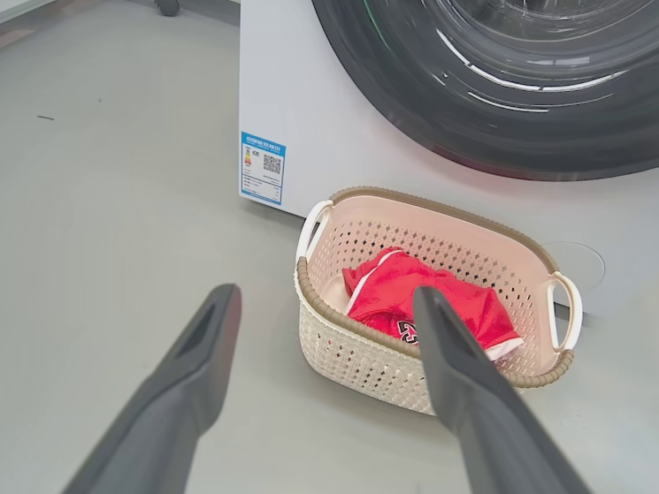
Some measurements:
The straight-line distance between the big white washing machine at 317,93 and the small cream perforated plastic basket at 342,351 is 283mm.
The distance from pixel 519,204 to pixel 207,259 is 389mm.
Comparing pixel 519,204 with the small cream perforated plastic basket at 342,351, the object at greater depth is pixel 519,204.
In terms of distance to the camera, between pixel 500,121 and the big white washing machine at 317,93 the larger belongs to the big white washing machine at 317,93.
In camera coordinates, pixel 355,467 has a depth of 431mm.
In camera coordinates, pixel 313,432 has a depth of 442mm.
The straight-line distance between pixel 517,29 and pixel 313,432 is 434mm.
